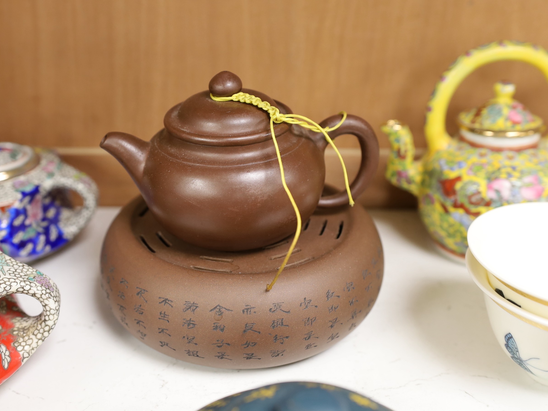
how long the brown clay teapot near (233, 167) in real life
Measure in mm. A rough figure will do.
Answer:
151 millimetres
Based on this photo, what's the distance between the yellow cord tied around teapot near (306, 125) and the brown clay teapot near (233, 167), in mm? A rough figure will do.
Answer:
51 millimetres
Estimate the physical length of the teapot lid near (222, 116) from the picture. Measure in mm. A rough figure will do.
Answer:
67 millimetres
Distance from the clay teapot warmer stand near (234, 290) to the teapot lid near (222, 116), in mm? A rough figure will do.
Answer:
94 millimetres
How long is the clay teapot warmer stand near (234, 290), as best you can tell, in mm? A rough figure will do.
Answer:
150 millimetres
